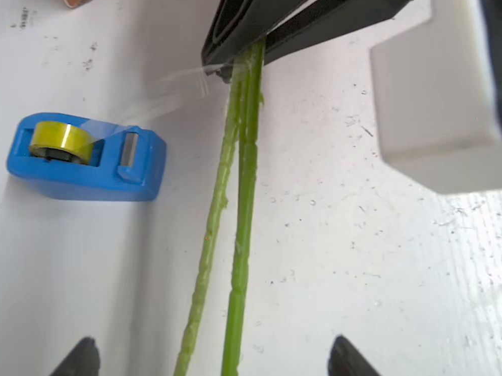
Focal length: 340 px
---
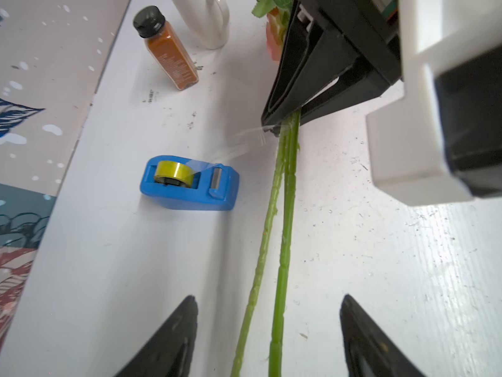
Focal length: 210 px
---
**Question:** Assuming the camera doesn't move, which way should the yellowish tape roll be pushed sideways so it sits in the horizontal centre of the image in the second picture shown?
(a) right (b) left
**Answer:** a

